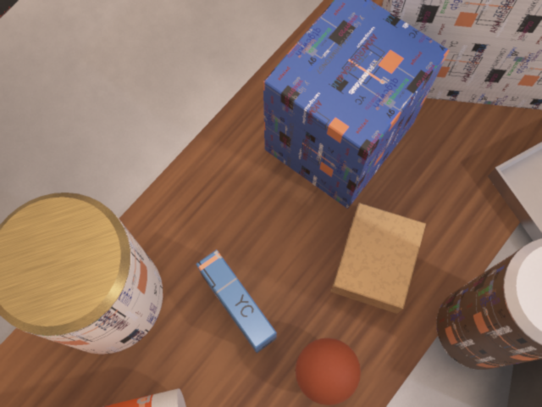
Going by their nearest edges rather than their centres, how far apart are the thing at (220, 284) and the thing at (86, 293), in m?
Around 0.026 m.
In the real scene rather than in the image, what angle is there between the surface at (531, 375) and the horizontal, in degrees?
Around 90°.
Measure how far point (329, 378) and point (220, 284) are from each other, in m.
Around 0.086 m.
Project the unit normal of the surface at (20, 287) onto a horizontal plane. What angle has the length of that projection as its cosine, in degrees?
Around 90°.
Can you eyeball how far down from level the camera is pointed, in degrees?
Around 72°.
